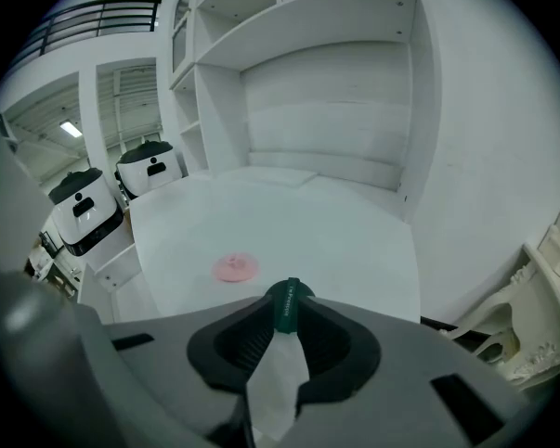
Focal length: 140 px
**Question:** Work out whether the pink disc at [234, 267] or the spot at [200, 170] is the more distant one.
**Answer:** spot at [200, 170]

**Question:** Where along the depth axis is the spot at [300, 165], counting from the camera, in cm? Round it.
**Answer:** 56

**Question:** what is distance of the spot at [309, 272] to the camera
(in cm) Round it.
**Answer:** 17

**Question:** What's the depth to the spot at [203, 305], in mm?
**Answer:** 131

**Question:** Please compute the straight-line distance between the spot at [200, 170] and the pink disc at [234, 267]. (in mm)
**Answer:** 827

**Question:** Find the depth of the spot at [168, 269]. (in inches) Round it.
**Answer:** 7

